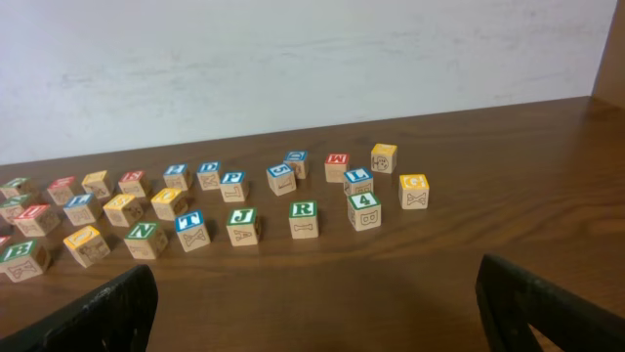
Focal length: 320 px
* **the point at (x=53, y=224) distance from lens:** 42.4 cm
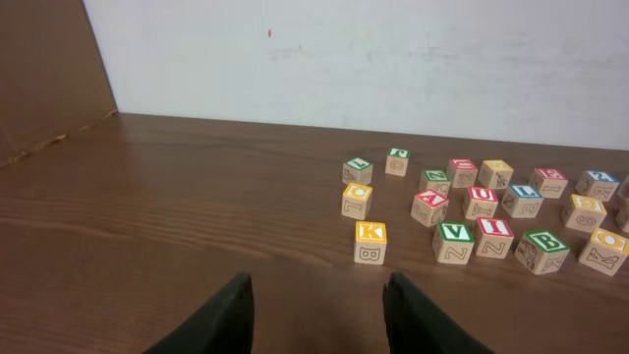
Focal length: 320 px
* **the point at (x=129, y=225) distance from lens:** 36.9 cm
